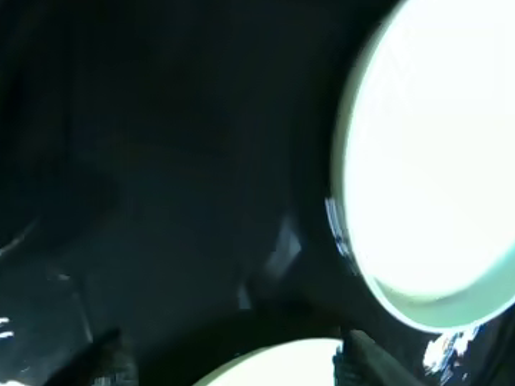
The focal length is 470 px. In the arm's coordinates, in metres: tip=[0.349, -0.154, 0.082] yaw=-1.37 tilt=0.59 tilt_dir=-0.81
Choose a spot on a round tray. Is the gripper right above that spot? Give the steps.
Round tray: at (108, 190)
Spot straight below the gripper: (115, 249)
Gap right in the image ≈ -0.002 m
Gap up in the image ≈ 0.022 m
Image right, in the arm's axes = (cos(yaw), sin(yaw)) = (cos(-1.37), sin(-1.37)) = (0.199, -0.980)
Image up, in the arm's axes = (-sin(yaw), cos(yaw)) = (0.980, 0.199)
Move = gap right × image right + gap up × image up = -0.002 × (0.199, -0.980) + 0.022 × (0.980, 0.199) = (0.021, 0.006) m
New position = tip + move = (0.349, -0.154) + (0.021, 0.006) = (0.370, -0.148) m
Distance to move = √(0.021² + 0.006²) = 0.022 m
Lined up (within 0.02 m)? 0.022 ≥ 0.02, so no
